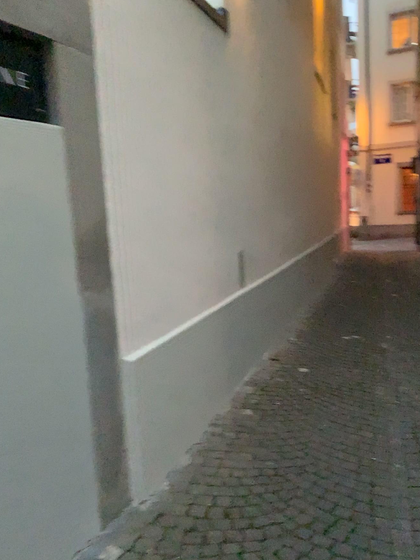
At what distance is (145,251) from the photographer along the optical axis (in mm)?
2459

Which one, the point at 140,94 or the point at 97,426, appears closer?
the point at 97,426

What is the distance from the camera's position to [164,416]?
8.49 feet

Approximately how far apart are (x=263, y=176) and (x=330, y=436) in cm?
266

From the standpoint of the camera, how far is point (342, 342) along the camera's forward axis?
189 inches

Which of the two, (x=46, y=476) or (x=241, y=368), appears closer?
(x=46, y=476)

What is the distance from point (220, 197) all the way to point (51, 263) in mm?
1951

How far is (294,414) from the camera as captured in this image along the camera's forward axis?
126 inches

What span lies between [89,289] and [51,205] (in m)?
0.39

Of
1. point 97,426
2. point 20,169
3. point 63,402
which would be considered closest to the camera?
point 20,169

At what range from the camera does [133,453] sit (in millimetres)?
2260

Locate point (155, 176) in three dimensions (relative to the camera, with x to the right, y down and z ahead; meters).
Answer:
(-0.28, -0.52, 2.57)

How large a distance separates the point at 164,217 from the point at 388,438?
5.76 ft

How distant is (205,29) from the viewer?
3327 millimetres

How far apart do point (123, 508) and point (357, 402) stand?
6.06 ft

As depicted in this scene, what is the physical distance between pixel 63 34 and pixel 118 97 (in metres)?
0.39

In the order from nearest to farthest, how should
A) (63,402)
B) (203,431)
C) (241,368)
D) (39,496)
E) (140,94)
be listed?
(39,496) < (63,402) < (140,94) < (203,431) < (241,368)

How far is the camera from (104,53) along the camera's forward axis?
2.09 metres

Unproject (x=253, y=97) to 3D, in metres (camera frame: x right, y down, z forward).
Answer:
(0.38, -1.61, 4.46)

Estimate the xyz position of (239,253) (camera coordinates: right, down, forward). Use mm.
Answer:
(233, -213, 4068)

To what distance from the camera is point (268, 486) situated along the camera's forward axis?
2.37 m

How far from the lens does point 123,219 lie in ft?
7.39
